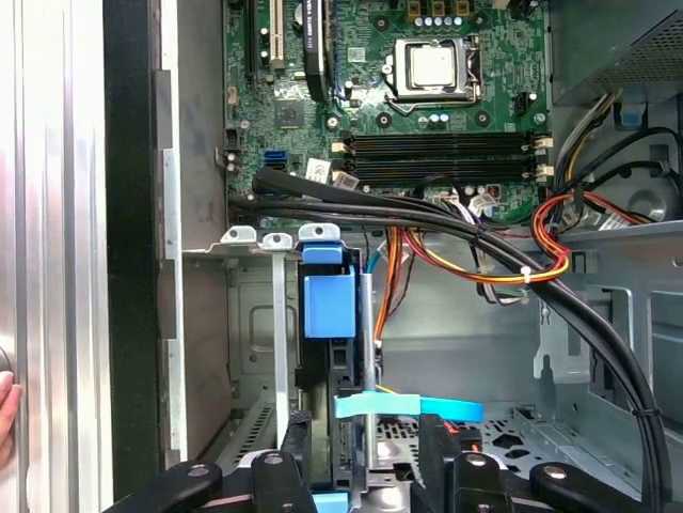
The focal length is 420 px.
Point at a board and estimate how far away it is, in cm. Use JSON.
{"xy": [259, 111], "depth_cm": 32.1}
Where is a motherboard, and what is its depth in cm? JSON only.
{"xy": [395, 96], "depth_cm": 32.0}
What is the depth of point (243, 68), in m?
0.318
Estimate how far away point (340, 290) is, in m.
0.179
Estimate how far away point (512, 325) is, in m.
0.336
